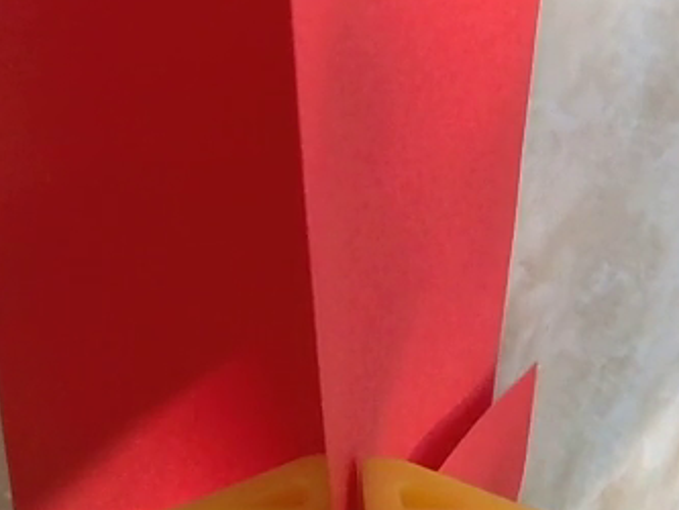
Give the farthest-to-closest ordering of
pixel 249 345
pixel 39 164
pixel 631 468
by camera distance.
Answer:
pixel 631 468
pixel 249 345
pixel 39 164

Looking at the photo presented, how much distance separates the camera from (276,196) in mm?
104

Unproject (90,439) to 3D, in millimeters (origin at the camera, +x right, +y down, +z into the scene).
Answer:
(-29, 22, 97)

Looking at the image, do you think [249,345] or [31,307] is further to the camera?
[249,345]

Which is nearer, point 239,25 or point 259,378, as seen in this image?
point 239,25

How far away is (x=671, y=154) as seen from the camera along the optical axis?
0.667ft

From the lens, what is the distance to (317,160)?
10.4cm

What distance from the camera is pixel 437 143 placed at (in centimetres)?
12.4

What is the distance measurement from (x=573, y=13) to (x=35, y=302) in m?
0.111

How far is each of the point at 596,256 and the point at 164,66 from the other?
0.129 metres

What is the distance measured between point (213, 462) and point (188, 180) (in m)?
0.041

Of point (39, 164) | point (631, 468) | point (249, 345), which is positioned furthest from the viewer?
point (631, 468)

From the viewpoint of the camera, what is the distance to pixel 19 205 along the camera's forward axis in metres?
0.081

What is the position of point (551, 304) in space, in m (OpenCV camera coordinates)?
(0.047, 0.011, 0.177)

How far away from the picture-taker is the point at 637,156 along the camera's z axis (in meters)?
0.188

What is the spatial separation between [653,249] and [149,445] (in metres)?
0.155

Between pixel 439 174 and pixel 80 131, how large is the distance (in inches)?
2.42

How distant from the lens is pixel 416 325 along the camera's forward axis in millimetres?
134

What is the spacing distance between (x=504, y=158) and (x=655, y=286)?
0.101 meters

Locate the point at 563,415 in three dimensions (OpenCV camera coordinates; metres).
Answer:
(0.056, 0.039, 0.201)

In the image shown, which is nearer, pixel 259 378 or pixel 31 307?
pixel 31 307

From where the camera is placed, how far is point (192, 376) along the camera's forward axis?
10.4 cm

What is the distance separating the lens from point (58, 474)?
0.313 feet
